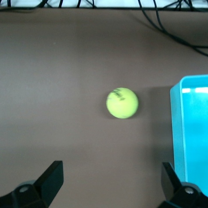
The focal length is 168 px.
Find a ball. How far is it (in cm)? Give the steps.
Pixel: (122, 103)
Edges: (105, 103), (138, 103)
Size in the image = 138 − 105 = 33 px
Real size ≈ 7.0 cm
Distance from the camera = focal length × real size / size in the image = 168 × 7.0 / 33 = 35.6 cm
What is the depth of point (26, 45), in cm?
39.5
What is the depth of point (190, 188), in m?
0.104
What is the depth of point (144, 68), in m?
0.399
